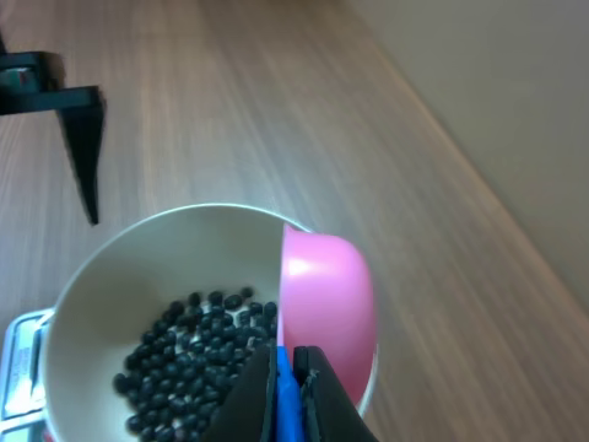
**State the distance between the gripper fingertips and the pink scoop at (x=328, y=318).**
around 2.6 centimetres

